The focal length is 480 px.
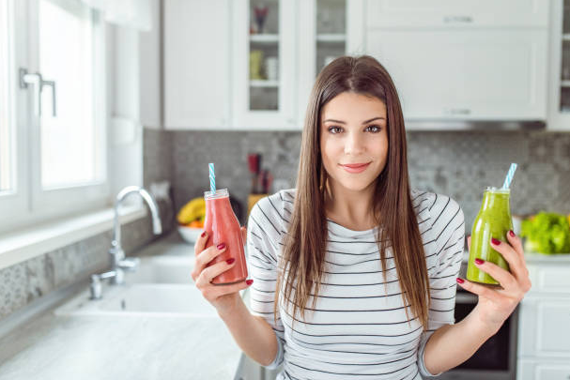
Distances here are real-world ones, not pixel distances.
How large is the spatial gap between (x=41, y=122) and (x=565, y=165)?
262 cm

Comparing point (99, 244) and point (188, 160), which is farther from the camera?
point (188, 160)

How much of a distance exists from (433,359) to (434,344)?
0.04 m

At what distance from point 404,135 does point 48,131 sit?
127 centimetres

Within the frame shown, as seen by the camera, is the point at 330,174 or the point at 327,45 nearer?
the point at 330,174

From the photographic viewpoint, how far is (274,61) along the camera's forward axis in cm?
243

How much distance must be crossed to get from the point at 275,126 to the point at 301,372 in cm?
156

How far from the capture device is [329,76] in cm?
104

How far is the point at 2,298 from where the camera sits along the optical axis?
1.21m

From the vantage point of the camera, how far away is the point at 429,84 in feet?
7.74

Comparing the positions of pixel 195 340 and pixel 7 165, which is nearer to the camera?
pixel 195 340

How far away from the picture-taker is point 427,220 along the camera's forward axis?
1124mm

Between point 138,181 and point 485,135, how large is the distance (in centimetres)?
188

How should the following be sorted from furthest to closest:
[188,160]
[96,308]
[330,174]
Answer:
[188,160], [96,308], [330,174]

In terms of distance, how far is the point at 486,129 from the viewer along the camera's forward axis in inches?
92.6

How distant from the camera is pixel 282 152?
9.21ft

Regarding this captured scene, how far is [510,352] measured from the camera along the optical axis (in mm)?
2109

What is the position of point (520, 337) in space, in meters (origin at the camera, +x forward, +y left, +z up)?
(2.09, -1.02, -0.64)

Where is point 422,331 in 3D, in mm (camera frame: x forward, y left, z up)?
(1091, -309, -319)

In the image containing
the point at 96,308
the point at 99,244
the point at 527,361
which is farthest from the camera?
the point at 527,361

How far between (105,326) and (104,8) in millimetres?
1123

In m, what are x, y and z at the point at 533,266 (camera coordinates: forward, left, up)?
(2.09, -1.07, -0.33)

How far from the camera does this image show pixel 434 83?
2.36 m
